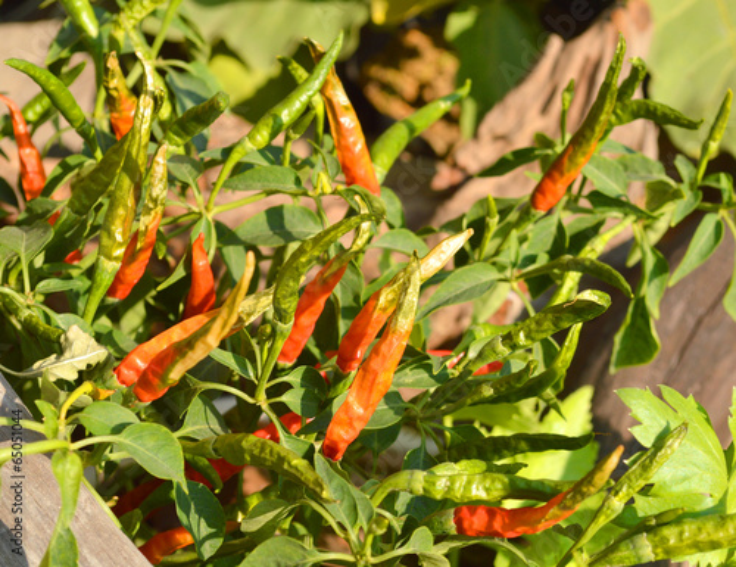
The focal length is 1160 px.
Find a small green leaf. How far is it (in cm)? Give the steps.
Position in the image: (278, 226)
Endpoints: (236, 233), (318, 220)
Apparent size = sqrt((318 - 236)**2 + (233 - 220)**2) = 83 px
True size ~ 2.6 cm
Distance = focal length * true size / apparent size = 1160 * 2.6 / 83 = 36.3 cm
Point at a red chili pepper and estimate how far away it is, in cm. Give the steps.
Position in the image: (374, 371)
Endpoints: (331, 458), (418, 262)
Apparent size = sqrt((418 - 331)**2 + (458 - 262)**2) = 214 px
True size ~ 5.8 cm
Distance = focal length * true size / apparent size = 1160 * 5.8 / 214 = 31.4 cm
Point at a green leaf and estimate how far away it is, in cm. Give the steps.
Position in the image: (583, 268)
Endpoints: (521, 273), (627, 282)
Apparent size = sqrt((627 - 521)**2 + (282 - 273)**2) = 106 px
True size ~ 3.2 cm
Distance = focal length * true size / apparent size = 1160 * 3.2 / 106 = 35.0 cm
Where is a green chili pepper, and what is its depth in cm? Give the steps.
Position in the image: (122, 199)
Endpoints: (90, 320), (149, 67)
Apparent size = sqrt((149 - 90)**2 + (320 - 67)**2) = 260 px
True size ~ 7.1 cm
Distance = focal length * true size / apparent size = 1160 * 7.1 / 260 = 31.7 cm
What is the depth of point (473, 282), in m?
0.369
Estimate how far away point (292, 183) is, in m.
0.357
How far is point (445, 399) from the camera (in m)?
0.346
